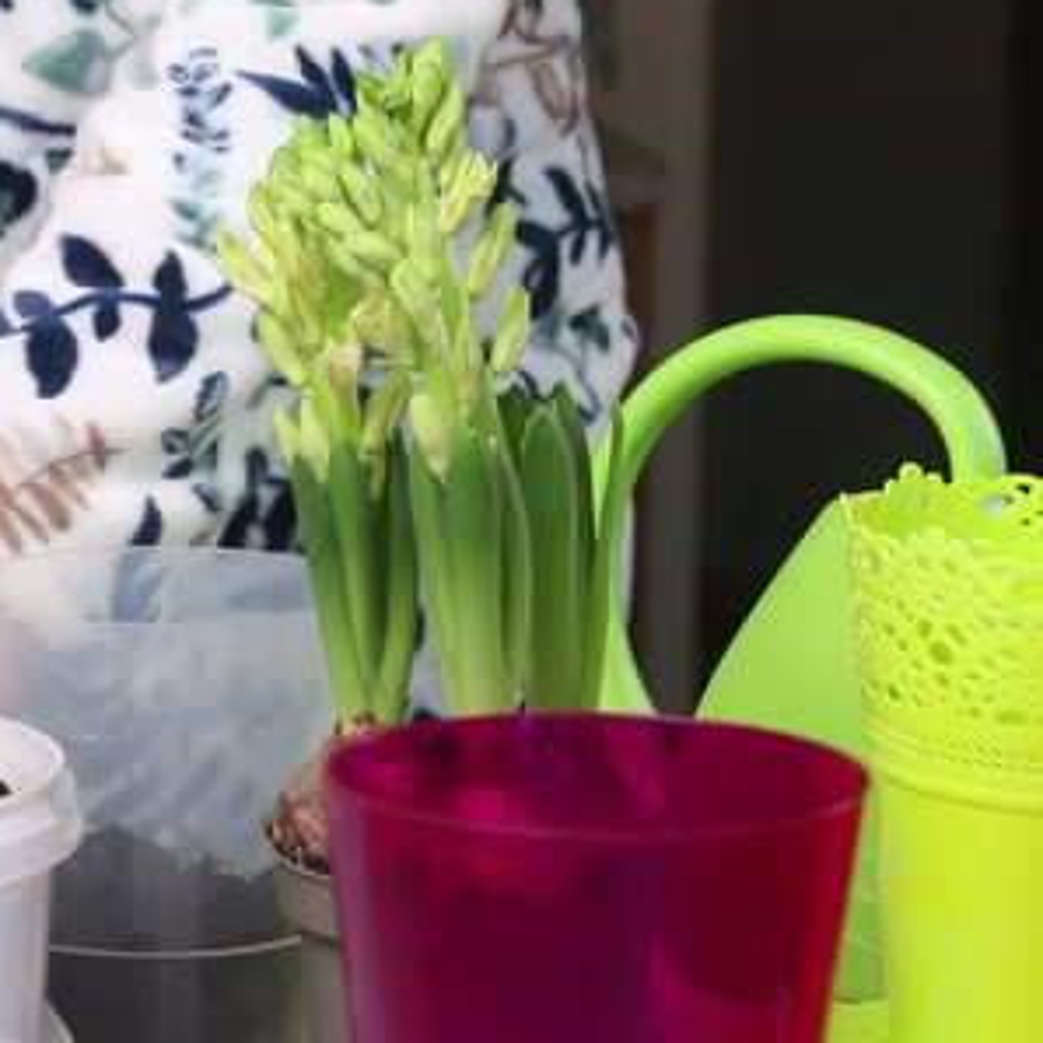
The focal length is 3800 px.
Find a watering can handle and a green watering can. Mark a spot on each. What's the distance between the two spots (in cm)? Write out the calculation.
Watering can handle: at (757, 351), depth ≈ 114.6 cm
Green watering can: at (813, 575), depth ≈ 114.8 cm
Gap across the image ≈ 7.0 cm
Depth gap = 114.8 - 114.6 = 0.2 cm
Total distance = √(gap across the image² + depth gap²) = √(7.0² + 0.2²) = 7.0 cm
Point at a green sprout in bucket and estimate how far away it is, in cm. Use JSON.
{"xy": [414, 421], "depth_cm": 107.0}
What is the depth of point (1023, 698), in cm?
100.0
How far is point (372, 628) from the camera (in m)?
1.123
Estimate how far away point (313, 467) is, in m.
1.102
